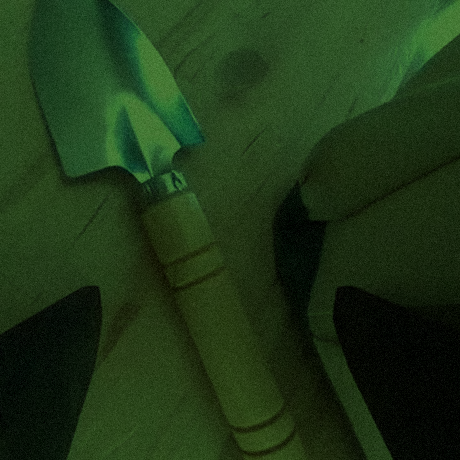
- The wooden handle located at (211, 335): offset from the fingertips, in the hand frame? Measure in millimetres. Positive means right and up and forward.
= (-4, -12, 1)
